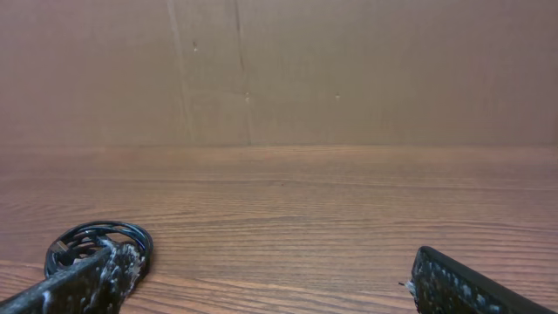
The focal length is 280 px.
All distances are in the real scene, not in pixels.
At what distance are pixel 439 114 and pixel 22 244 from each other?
0.737 meters

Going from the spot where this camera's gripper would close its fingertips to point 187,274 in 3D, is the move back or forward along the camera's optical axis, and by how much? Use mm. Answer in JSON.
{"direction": "forward", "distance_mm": 231}

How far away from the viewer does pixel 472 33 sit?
49.6cm

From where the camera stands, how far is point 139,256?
0.326 metres

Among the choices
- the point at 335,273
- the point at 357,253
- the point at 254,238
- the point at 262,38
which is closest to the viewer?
the point at 335,273

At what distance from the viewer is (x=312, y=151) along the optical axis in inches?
23.62

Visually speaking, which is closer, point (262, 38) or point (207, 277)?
point (207, 277)

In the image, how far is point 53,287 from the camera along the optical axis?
64mm

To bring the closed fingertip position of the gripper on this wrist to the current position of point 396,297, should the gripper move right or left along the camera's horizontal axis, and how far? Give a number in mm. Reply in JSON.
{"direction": "right", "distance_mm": 119}

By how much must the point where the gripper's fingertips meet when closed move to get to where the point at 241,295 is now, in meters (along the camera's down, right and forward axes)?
(0.112, -0.036, 0.200)

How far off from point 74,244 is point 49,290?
0.312 metres

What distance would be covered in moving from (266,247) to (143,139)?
0.495m

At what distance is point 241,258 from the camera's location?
1.118ft

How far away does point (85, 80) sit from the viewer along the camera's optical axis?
659 millimetres

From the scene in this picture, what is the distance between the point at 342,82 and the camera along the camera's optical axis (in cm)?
56.7

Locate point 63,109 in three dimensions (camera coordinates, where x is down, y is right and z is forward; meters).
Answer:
(-0.116, -0.535, 0.703)

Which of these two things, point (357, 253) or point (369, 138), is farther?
point (369, 138)

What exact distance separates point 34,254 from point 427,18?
0.712 meters

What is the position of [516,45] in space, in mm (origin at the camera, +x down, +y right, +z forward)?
(-193, 423, 493)

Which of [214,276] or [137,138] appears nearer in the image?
[214,276]

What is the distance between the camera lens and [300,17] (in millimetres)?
529

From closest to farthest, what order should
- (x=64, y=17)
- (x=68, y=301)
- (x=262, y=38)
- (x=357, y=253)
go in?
(x=68, y=301), (x=357, y=253), (x=262, y=38), (x=64, y=17)

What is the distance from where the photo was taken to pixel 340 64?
1.818 feet

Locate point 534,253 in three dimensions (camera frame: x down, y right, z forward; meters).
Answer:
(0.109, 0.289, 0.313)

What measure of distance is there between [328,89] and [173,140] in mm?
388

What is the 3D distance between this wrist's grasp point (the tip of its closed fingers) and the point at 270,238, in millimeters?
283

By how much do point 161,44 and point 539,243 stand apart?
2.283ft
